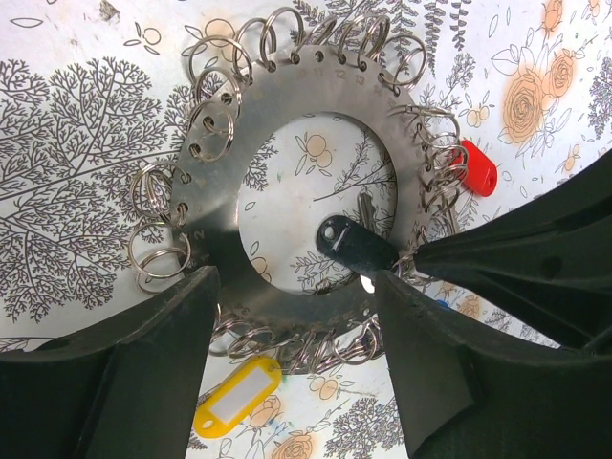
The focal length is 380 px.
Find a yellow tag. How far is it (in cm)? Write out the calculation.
Position in the image: (255, 380)
Edges: (199, 435), (274, 360)
Span in the image = √((274 − 199)² + (435 − 360)²) = 106 px
Physical span ≈ 4.9 cm
Depth = focal length × physical span / span in the image = 380 × 4.9 / 106 = 17.6 cm
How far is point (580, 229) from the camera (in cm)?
11.8
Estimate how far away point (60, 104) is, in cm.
12.1
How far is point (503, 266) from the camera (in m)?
0.143
